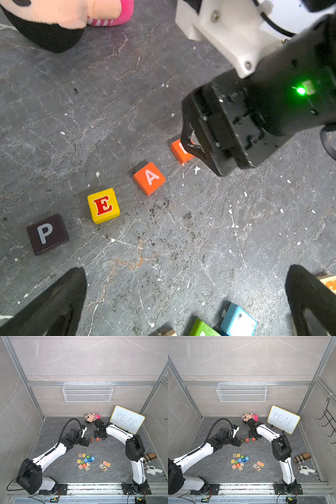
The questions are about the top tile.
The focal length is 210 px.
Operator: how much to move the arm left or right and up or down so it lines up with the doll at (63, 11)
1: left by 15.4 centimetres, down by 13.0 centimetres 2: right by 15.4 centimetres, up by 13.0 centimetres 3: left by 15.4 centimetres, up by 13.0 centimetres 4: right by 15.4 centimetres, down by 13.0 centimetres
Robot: 3
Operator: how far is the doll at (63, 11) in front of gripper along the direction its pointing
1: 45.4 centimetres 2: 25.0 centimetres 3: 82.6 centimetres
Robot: 2
